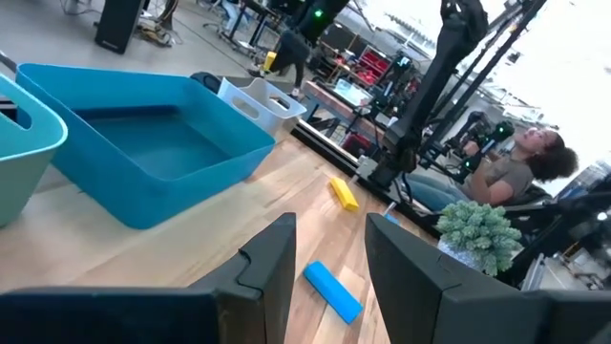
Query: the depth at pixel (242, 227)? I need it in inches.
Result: 14.5
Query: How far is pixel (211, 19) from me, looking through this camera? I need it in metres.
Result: 5.754
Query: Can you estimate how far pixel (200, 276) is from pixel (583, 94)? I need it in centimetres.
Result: 404.2
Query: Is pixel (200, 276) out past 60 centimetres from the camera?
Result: No.
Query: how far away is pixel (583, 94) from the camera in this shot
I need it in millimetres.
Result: 3026
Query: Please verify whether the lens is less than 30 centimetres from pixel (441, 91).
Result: No.
